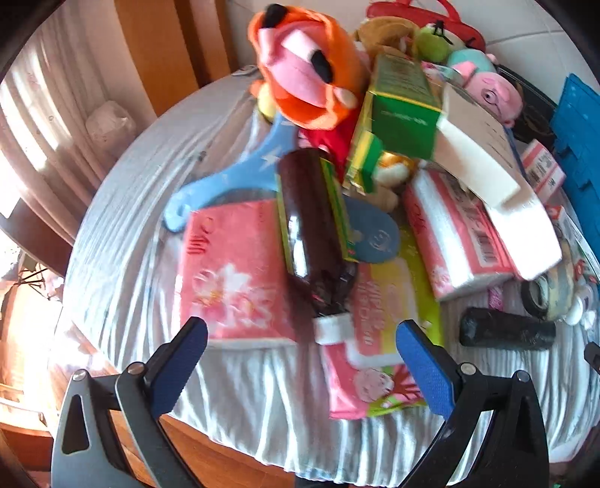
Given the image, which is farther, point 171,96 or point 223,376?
point 171,96

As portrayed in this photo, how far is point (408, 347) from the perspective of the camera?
90 millimetres

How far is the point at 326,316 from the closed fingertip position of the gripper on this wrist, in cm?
2.4

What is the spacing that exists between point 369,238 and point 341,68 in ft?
0.43

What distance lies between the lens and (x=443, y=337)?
0.15m

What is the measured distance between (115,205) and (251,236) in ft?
0.90

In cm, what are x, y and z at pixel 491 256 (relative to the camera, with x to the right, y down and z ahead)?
(14.2, 0.2, 12.6)

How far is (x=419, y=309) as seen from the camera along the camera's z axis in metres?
0.16

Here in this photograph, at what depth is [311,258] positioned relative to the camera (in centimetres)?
14.2

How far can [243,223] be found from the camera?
0.17 m

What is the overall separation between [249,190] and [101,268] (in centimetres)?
22.1

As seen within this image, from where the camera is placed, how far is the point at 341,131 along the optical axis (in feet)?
0.58

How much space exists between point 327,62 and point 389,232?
0.14m

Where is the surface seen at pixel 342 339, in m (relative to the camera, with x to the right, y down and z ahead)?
(0.028, 0.056, 0.142)

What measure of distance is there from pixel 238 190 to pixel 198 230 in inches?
2.95

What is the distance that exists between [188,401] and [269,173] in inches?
8.44

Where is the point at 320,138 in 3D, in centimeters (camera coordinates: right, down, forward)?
(2.0, -10.7, 19.4)

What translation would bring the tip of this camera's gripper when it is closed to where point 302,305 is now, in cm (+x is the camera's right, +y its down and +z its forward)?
(0.3, 0.4, 4.2)

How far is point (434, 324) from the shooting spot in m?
0.15

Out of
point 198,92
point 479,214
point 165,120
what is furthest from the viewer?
point 198,92

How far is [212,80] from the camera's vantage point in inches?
22.70

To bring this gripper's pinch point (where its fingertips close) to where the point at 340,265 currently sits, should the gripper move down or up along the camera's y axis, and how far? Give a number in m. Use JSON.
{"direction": "up", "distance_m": 0.027}

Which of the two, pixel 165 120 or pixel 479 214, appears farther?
pixel 165 120

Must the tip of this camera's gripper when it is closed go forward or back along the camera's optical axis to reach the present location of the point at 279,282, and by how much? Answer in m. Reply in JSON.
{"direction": "forward", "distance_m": 0.021}

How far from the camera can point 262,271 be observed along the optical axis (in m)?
0.15

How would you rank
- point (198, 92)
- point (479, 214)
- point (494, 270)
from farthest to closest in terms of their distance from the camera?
point (198, 92) → point (479, 214) → point (494, 270)

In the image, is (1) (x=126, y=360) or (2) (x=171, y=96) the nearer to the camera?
(1) (x=126, y=360)
